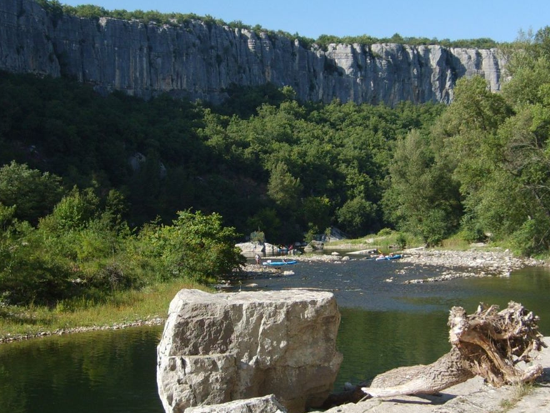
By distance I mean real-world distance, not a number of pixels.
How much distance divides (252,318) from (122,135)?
67390mm

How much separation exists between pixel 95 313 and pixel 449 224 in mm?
39796

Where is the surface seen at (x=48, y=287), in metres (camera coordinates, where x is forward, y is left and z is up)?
(23.18, 8.30, -2.97)

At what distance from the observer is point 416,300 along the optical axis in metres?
25.3

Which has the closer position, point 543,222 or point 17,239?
point 17,239

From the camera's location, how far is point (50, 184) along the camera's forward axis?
1658 inches

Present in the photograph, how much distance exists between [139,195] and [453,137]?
105 ft

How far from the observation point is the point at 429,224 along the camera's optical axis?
54955mm

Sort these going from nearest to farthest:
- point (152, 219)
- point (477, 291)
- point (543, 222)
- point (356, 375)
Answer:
point (356, 375), point (477, 291), point (543, 222), point (152, 219)

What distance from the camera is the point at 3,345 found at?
59.5 feet

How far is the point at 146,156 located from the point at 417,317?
56.6 meters

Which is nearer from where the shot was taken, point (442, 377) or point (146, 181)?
point (442, 377)

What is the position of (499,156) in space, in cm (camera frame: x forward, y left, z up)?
(3872, -1352, 300)

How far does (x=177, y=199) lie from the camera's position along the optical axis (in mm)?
67119

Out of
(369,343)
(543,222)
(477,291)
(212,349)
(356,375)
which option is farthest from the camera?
(543,222)

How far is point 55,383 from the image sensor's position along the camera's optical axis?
14172 millimetres

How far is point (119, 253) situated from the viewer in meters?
28.8

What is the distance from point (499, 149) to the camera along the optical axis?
126 feet

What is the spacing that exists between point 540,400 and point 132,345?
11806 millimetres

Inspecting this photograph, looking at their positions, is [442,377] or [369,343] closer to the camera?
[442,377]

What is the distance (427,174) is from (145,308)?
39.6 metres

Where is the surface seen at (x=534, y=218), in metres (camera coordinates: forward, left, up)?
(40.71, -16.34, -0.73)

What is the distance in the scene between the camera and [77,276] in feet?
81.0
